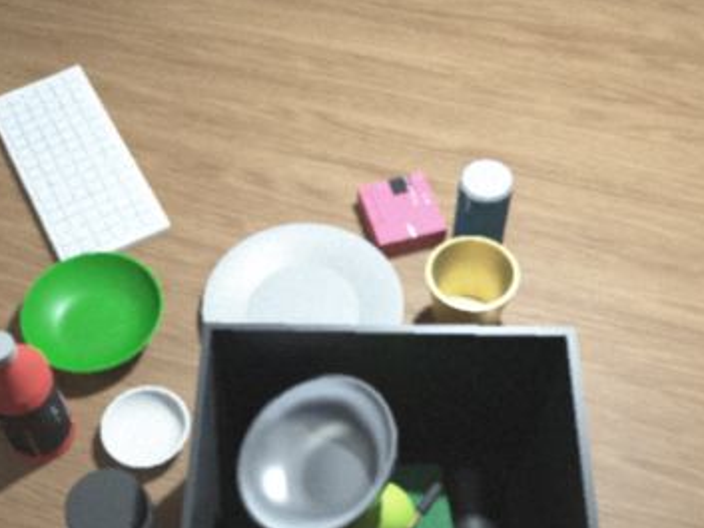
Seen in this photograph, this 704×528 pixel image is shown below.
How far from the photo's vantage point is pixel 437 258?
1.093m

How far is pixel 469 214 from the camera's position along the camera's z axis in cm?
109.1

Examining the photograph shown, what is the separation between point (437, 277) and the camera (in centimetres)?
111.2

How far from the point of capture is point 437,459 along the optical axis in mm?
1043

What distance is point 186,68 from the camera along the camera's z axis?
1367 mm

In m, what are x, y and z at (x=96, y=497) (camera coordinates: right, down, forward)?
(-0.222, 0.204, 0.901)

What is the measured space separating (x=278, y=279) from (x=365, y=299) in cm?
10.0

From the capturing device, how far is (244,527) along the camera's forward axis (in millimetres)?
999

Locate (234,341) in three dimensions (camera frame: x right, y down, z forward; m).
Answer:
(-0.099, 0.066, 0.890)

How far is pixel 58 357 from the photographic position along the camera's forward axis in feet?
3.584

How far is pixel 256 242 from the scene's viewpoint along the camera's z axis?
118.1 cm
